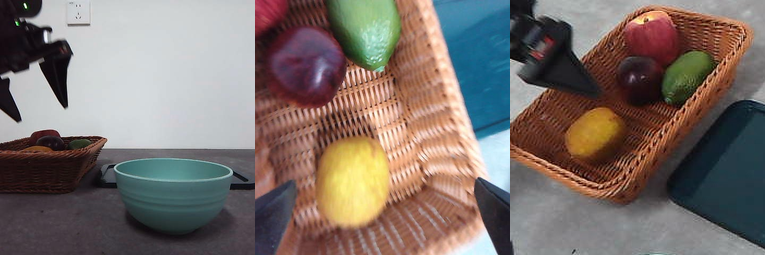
<question>What's the spatial distance between point x=555, y=53 and point x=685, y=106? Use millimeters. Tell me briefly.</question>
<answer>Roughly 147 mm.</answer>
<question>How far back from the lens is point x=761, y=170? Use millimeters. Tell me briefly.</question>
<answer>Estimated at 510 mm.</answer>
<question>Check whether the distance from the camera to point x=685, y=106 is below 1000 mm.</question>
<answer>yes</answer>
<question>camera to point x=555, y=53 distance pls
Use millimeters. Tell me briefly.</question>
<answer>Approximately 478 mm.</answer>
